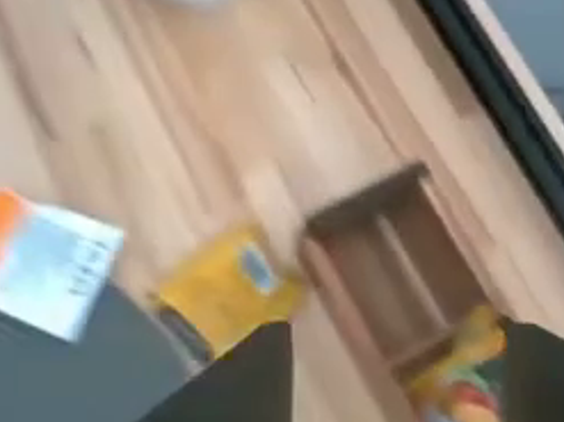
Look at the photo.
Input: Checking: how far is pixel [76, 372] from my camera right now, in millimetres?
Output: 404 millimetres
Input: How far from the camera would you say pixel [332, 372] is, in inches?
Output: 16.0 inches
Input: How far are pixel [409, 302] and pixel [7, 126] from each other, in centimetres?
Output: 25.6 centimetres
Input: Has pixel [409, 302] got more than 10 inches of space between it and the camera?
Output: yes
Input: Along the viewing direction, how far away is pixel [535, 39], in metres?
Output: 1.396 metres
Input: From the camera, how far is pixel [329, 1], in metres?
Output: 0.477 metres
